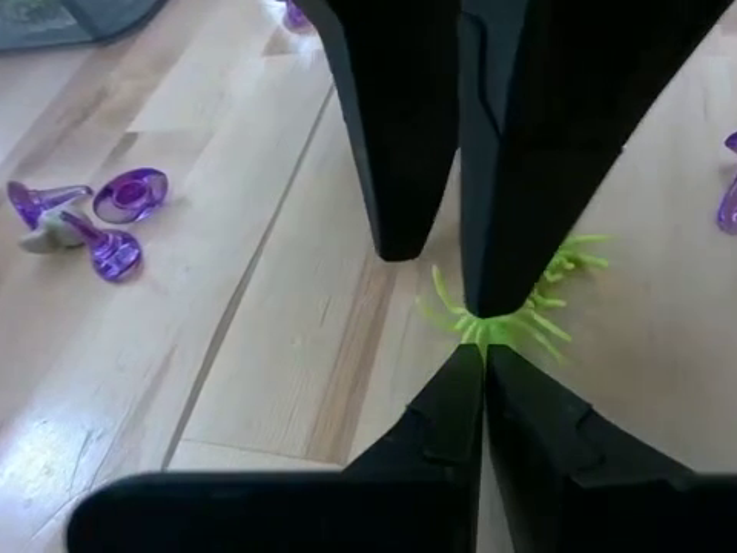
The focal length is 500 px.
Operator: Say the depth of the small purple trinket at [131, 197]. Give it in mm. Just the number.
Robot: 164
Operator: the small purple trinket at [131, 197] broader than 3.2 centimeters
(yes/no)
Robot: No
